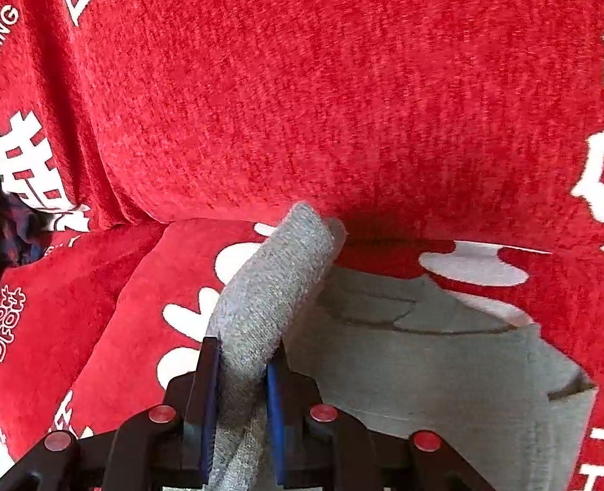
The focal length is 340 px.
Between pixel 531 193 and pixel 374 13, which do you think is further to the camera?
pixel 531 193

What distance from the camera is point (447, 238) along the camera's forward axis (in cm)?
27.2

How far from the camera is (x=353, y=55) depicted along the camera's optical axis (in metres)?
0.173

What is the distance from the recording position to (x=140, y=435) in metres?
0.060

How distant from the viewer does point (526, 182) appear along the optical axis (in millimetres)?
178

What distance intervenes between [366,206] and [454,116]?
0.103 m

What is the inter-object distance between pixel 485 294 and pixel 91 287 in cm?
52.4

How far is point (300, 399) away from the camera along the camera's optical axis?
8.4 cm

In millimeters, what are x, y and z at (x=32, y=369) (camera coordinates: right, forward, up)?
(-434, 406, -205)

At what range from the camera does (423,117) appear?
181 mm

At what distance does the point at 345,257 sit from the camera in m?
0.327

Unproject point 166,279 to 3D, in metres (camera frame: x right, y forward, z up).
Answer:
(-0.168, 0.403, -0.042)

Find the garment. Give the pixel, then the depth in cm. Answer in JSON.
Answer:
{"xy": [443, 383], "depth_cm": 22.1}

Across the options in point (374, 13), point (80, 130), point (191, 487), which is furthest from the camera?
point (80, 130)

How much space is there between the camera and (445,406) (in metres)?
0.211

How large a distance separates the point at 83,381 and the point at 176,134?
350mm

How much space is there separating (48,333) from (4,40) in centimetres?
48.4

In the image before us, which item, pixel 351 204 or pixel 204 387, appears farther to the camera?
pixel 351 204
